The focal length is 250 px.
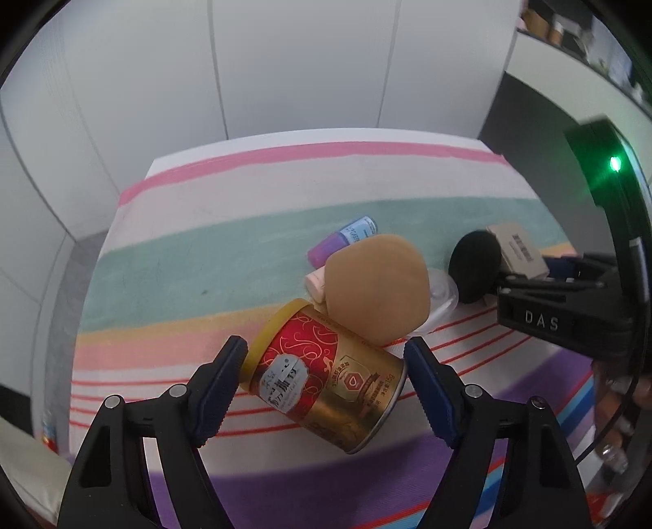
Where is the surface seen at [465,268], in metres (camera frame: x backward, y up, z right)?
(-0.152, 0.005, 0.096)

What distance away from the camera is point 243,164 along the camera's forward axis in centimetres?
24.5

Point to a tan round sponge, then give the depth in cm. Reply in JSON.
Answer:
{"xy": [376, 285], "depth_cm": 13.5}

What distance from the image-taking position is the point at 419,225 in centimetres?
21.0

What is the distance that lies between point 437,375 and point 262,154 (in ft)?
0.891

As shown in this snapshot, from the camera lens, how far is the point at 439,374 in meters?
0.082

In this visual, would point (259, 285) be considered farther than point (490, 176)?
No

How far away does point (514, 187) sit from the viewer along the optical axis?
0.271m

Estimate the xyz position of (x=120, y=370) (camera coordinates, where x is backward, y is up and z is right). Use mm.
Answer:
(-127, -69, -147)

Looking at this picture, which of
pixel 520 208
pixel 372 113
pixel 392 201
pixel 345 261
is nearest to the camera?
pixel 345 261

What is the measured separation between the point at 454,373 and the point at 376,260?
78mm

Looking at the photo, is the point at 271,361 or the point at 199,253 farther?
the point at 199,253

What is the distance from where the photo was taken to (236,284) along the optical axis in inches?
6.69

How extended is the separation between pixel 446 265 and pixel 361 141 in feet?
0.630

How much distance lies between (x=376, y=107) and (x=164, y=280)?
73.8 cm

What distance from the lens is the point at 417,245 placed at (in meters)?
0.197

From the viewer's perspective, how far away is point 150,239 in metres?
0.188

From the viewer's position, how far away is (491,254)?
139mm
